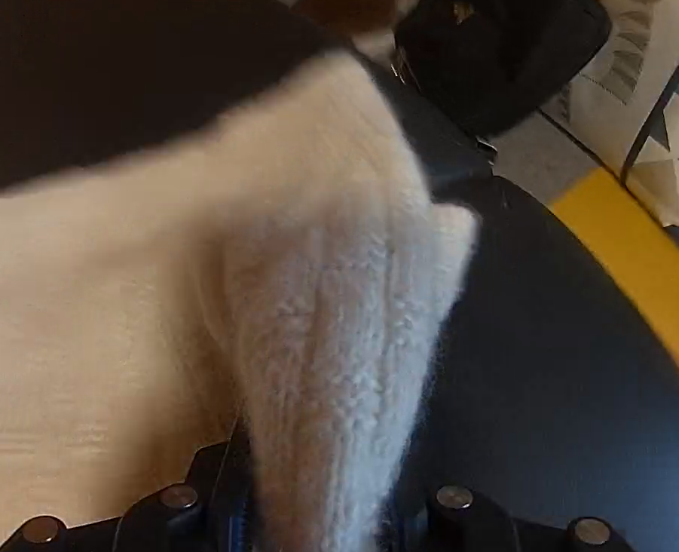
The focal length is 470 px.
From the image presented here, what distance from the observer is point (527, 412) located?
0.443ft

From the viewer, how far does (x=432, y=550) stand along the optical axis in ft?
0.242

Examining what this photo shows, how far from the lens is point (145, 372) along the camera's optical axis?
133 millimetres

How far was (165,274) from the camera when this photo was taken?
15.0 cm

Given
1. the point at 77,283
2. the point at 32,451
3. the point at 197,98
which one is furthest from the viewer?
the point at 197,98

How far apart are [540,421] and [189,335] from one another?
115mm

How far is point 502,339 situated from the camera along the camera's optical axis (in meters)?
0.148

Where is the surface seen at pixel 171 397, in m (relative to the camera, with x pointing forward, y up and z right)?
(0.129, -0.037, -0.050)

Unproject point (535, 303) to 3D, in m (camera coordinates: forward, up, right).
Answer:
(0.155, -0.010, 0.070)

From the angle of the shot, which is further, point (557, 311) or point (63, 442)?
point (557, 311)

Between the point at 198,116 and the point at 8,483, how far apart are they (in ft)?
0.537

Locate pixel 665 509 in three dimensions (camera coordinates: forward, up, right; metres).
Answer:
(0.115, -0.081, 0.114)

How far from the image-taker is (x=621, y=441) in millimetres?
129

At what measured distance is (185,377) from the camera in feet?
0.435

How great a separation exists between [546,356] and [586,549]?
0.292 feet

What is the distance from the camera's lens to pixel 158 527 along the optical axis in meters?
0.068

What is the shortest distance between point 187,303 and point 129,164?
7.6cm

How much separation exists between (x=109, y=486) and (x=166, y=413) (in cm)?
3.0

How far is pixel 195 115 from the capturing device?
18.7cm

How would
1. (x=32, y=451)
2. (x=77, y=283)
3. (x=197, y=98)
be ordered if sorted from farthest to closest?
1. (x=197, y=98)
2. (x=77, y=283)
3. (x=32, y=451)

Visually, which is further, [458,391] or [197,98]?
[197,98]

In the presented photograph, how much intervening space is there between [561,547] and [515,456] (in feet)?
0.196
